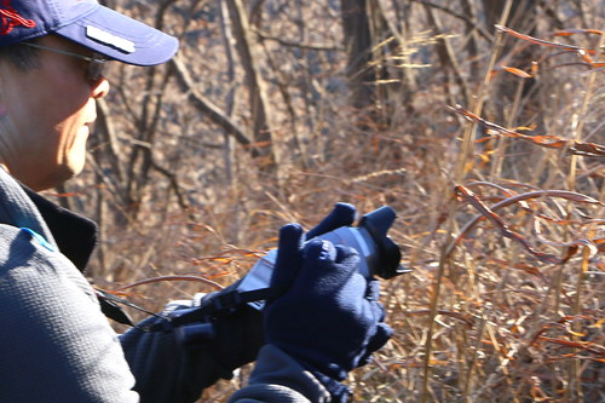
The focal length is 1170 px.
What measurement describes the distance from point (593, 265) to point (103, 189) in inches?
308

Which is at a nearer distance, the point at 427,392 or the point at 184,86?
the point at 427,392

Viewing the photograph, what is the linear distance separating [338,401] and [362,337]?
10cm

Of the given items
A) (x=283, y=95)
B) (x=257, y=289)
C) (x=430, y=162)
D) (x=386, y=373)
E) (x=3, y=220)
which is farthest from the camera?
(x=283, y=95)

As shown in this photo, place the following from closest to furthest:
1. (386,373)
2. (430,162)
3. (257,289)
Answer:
(257,289), (386,373), (430,162)

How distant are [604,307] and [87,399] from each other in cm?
162

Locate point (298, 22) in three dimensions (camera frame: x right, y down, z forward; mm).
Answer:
(-53, -2075, 13546)

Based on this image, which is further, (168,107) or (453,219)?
(168,107)

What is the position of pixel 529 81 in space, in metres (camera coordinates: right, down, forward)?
(1.05, -0.56, 5.50)

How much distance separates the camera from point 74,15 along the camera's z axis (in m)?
1.71

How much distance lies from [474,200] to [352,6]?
5.33 metres

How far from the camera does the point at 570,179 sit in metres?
2.44

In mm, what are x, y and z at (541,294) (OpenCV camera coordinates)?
(509, 199, 2522)

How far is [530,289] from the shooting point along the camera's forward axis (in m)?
2.63

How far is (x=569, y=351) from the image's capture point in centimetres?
242

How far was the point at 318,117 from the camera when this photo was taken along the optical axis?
525 centimetres

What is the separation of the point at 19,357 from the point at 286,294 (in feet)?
1.44

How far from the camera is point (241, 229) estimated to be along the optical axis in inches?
159

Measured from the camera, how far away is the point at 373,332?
1.76 metres

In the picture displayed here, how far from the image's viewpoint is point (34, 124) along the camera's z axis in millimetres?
1696

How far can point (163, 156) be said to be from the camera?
13528mm

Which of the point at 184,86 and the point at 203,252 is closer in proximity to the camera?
the point at 203,252

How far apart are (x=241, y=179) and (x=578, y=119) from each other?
3181 mm
